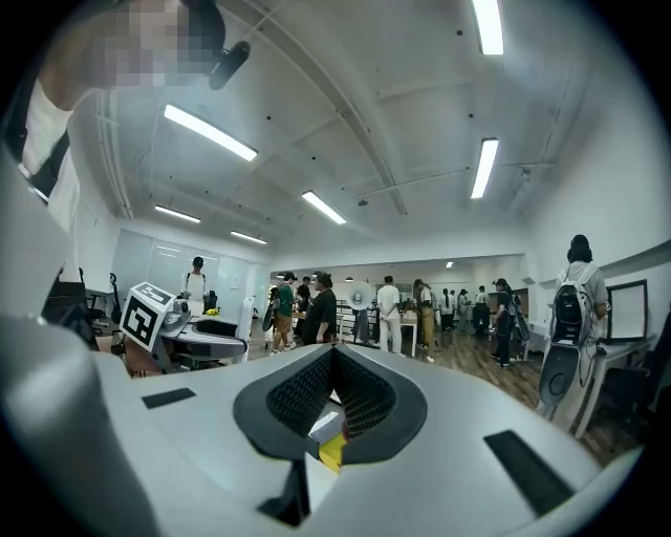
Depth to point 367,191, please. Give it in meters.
About 3.406 m.
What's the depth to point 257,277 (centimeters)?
About 613.9 cm.
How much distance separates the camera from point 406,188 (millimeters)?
About 2935 mm.
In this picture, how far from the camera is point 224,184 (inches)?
About 128.7 in.
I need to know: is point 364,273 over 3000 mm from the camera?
Yes.
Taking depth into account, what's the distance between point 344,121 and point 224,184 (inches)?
About 130.7 in.
